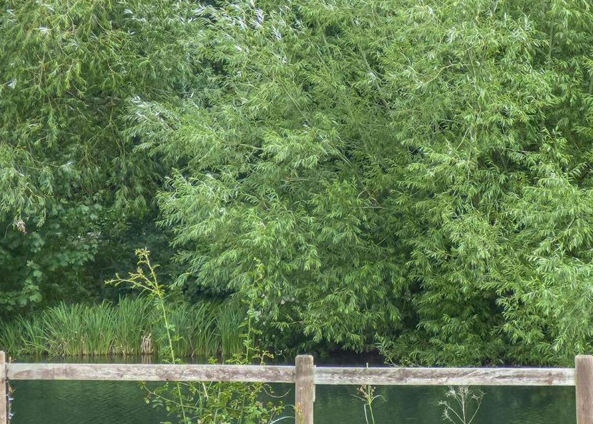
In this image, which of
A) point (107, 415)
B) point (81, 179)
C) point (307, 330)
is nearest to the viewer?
point (107, 415)

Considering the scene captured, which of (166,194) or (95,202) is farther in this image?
(95,202)

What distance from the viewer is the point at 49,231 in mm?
22303

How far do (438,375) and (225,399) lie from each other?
1.58 metres

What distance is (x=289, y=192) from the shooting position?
60.2 feet

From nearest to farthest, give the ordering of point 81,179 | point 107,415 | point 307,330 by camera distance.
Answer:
point 107,415, point 307,330, point 81,179

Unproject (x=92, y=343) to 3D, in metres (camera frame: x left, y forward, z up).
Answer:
(4.34, 21.57, -2.82)

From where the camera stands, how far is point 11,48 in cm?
1934

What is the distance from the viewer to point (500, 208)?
54.6 ft

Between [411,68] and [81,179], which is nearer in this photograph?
[411,68]

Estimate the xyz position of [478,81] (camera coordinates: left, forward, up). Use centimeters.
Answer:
(-299, 1615, 215)

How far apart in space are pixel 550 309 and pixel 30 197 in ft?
34.9

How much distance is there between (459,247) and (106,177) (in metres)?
9.17

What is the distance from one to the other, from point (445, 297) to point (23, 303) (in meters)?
10.0

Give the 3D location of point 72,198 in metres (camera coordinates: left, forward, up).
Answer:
(4.88, 22.27, 0.28)

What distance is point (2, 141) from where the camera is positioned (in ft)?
66.1

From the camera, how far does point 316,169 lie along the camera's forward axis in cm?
1842

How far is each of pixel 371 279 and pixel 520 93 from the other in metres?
4.21

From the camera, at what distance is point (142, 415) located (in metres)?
15.0

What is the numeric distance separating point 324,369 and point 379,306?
12079 millimetres

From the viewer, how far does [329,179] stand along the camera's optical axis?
18.5m

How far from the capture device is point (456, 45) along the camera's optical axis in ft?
52.8
